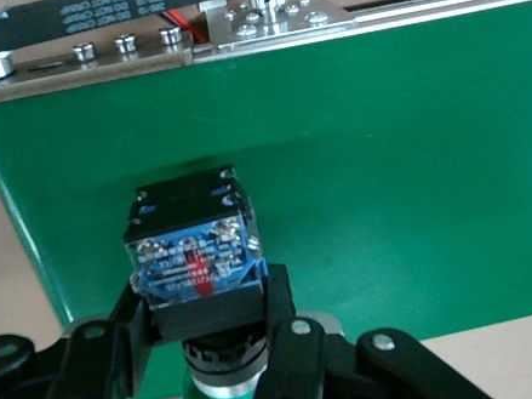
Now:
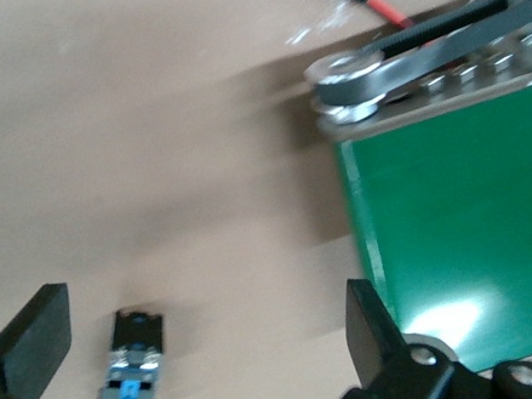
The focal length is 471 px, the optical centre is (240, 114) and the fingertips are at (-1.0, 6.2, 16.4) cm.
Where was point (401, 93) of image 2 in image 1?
[56, 61]
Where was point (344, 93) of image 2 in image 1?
out of view
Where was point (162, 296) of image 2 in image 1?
out of view
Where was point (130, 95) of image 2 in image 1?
out of view
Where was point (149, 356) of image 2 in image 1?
out of view
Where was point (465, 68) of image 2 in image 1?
[126, 36]
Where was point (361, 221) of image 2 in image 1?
[7, 200]
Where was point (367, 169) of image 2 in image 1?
out of view
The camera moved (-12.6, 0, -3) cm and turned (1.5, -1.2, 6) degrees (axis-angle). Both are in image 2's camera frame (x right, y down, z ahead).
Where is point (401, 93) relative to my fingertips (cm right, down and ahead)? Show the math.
In image 1: (56, 61)
Lens distortion: small
With the camera's turn undone = (56, 61) rotated by (-1.5, 1.2, -6) degrees = (64, 93)
Disparity in x = 64 - 401 = -337 px
Pixels from centre = 64 - 240 = -176 px
Depth = (focal length * move right - pixels from centre * move ahead) / disparity = (471 * (-12.6) - (-176) * (-3)) / (-337) = (-5934.6 - 528) / (-337) = -6462.6 / (-337) = 19.2 cm
Right of the camera = (x - centre x) * depth / focal length = (401 - 240) * 19.2 / 471 = 6.6 cm
Down from the camera = (y - centre y) * depth / focal length = (93 - 114) * 19.2 / 471 = -0.9 cm
Offset = (right, down, depth) - fingertips = (6.6, -0.9, 19.2) - (-1.0, 6.2, 16.4) = (7.6, -7.1, 2.8) cm
Between the fingers? no
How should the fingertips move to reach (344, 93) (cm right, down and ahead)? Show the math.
In image 1: out of view, so can't triangulate
Estimated depth: about 17.4 cm
Right of the camera = (x - centre x) * depth / focal length = (344 - 240) * 17.4 / 471 = 3.8 cm
Down from the camera = (y - centre y) * depth / focal length = (93 - 114) * 17.4 / 471 = -0.8 cm
Offset = (right, down, depth) - fingertips = (3.8, -0.8, 17.4) - (-1.0, 6.2, 16.4) = (4.8, -7.0, 1.0) cm
Between the fingers? no
